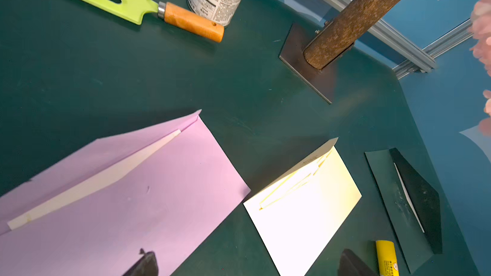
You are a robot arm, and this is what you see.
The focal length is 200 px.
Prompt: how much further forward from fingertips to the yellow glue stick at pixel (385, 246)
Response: 0.15 metres

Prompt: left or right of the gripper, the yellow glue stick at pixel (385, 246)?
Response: right

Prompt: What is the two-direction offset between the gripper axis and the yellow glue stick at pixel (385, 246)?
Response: right: 0.22 metres, down: 0.20 metres

